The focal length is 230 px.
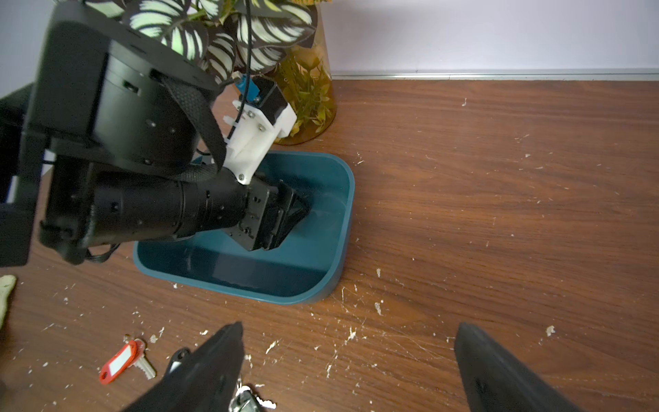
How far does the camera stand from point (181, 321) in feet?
0.930

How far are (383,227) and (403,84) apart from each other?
0.292 meters

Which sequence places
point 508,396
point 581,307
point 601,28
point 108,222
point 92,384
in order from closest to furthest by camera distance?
point 508,396 < point 108,222 < point 581,307 < point 92,384 < point 601,28

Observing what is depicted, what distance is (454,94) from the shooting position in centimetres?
40.9

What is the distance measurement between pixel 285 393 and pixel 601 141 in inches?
19.50

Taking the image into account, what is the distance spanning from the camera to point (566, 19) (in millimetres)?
325

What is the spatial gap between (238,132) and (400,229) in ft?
0.698

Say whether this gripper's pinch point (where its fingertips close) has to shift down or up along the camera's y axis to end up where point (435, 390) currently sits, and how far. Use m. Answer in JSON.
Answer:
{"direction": "down", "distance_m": 0.107}

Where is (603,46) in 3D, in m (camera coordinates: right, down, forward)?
(0.379, -0.213, 0.329)

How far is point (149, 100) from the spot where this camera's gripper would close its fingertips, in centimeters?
15.1

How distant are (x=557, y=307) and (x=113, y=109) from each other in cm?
38.0

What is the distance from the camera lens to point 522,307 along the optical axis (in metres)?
0.233

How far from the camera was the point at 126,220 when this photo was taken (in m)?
0.147

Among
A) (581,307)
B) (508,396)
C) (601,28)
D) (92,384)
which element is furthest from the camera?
(601,28)

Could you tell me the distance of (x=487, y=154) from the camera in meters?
0.334

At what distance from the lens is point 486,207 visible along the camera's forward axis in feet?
0.962

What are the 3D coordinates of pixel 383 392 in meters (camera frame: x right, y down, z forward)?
(0.043, 0.163, 0.217)

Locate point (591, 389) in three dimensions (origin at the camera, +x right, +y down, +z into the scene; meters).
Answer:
(0.215, 0.146, 0.195)

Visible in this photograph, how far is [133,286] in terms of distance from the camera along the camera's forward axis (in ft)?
1.052

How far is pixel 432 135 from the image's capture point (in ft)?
1.216

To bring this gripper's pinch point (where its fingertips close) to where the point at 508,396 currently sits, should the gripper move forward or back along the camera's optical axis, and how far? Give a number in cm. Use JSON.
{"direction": "back", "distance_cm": 2.9}

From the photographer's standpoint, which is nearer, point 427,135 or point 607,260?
point 607,260

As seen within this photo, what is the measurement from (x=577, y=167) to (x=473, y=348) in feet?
1.167

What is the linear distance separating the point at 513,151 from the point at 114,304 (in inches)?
23.08

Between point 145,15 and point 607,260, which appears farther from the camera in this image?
point 607,260

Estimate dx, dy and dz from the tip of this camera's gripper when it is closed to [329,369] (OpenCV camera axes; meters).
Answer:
(-0.009, 0.103, 0.137)
